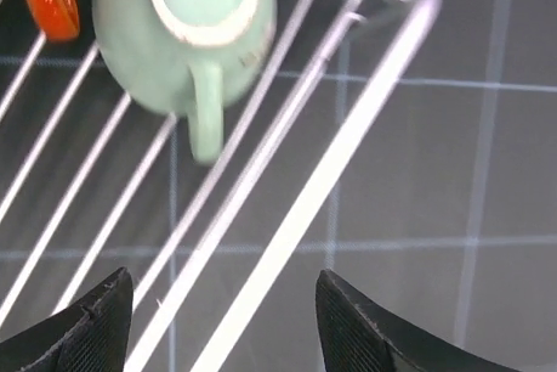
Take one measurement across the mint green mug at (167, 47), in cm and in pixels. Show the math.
True size: about 7.6 cm
Endpoints: (98, 47), (270, 47)
Apparent size = 270 - 98 = 172 px
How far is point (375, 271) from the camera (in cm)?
32.5
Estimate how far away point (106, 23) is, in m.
0.197
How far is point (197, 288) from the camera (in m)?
0.301
